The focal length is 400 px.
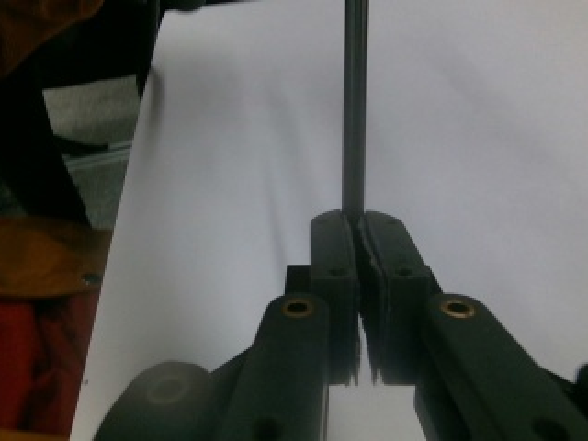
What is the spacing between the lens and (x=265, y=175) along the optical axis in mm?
268

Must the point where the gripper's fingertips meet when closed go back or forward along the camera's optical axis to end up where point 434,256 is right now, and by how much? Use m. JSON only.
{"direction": "forward", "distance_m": 0.100}

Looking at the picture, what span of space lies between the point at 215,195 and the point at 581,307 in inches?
8.39

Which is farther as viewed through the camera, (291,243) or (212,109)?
(212,109)

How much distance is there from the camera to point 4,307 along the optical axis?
0.284 metres

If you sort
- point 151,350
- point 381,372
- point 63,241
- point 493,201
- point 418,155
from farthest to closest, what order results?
1. point 63,241
2. point 418,155
3. point 493,201
4. point 151,350
5. point 381,372

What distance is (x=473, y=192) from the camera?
23.5 cm

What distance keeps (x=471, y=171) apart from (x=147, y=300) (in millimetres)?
206

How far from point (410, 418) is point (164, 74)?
340mm

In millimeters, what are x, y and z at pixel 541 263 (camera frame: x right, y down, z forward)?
(129, 22, 200)

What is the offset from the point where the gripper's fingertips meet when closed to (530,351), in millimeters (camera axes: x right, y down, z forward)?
(92, 53, 62)

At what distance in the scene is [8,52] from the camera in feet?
0.946

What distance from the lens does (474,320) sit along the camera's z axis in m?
0.065

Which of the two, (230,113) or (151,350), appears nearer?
(151,350)

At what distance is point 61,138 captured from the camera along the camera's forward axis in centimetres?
130.0

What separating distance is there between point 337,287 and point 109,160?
1353 millimetres

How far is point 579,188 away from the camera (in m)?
0.225

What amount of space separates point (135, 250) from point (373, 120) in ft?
0.604

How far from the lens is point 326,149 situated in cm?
27.6

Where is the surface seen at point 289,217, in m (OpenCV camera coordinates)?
(-0.002, -0.002, 0.243)

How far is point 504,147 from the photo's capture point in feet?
0.832

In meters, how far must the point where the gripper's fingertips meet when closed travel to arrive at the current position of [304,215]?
0.131

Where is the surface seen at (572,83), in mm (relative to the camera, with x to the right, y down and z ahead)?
(208, -102, 284)

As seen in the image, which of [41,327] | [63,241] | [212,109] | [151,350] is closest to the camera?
[151,350]

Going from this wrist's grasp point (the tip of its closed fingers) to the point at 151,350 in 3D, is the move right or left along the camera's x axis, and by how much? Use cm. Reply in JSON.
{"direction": "left", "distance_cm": 8.6}

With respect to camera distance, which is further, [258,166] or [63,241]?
[63,241]

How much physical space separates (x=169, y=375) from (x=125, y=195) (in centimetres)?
23.9
